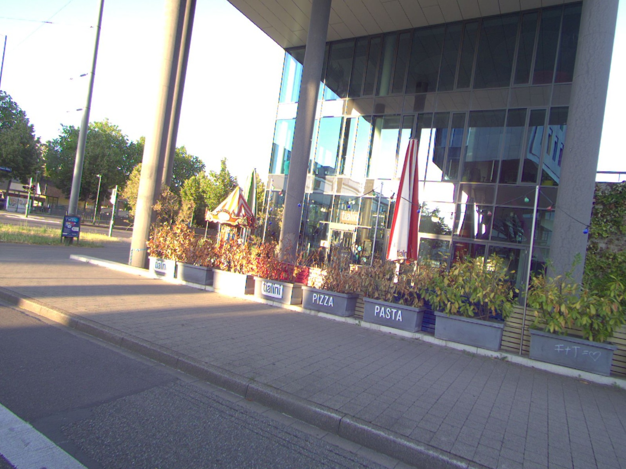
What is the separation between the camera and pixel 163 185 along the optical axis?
41.1 feet

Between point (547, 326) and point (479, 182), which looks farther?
point (479, 182)

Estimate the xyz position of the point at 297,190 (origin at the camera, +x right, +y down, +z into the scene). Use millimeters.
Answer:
(-469, -1315, 11970)

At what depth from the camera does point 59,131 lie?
221ft

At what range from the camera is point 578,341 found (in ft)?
16.9

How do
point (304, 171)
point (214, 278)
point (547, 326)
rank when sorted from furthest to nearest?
point (304, 171) > point (214, 278) > point (547, 326)

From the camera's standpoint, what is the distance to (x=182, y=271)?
30.9 feet

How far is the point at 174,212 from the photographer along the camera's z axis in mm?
12335

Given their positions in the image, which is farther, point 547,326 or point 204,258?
point 204,258

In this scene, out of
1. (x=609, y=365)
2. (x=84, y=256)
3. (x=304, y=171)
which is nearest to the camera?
(x=609, y=365)

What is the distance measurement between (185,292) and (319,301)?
3.07 meters

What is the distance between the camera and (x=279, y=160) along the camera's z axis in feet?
64.2

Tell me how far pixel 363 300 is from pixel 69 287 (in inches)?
221

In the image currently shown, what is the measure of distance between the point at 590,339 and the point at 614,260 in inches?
543

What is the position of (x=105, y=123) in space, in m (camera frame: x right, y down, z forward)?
(-36.25, -18.59, 69.49)

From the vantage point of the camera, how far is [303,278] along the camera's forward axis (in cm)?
825

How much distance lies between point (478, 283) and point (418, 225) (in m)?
4.87

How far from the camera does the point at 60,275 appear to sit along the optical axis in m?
8.75

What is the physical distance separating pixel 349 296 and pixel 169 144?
9.54 m

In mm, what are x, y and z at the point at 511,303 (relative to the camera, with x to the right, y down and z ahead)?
(3033, 1009, 5750)

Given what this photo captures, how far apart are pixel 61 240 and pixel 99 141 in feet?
164

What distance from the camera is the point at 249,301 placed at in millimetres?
8274

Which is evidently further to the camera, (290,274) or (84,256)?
(84,256)
